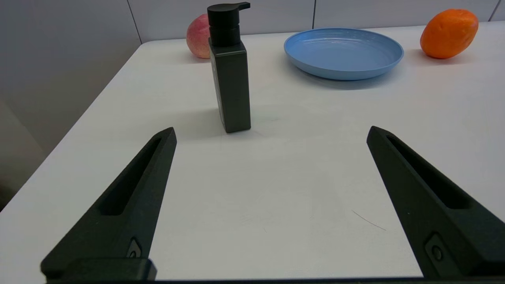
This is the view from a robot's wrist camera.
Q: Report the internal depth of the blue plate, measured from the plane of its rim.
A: 0.9 inches.
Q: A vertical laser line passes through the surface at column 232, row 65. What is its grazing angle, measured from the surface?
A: 1°.
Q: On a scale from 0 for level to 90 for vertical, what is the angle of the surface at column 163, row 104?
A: 0°.
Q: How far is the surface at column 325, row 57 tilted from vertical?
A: 88°.
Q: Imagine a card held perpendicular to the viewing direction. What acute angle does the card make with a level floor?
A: 49°.
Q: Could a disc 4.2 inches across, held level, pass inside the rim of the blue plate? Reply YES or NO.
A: YES.
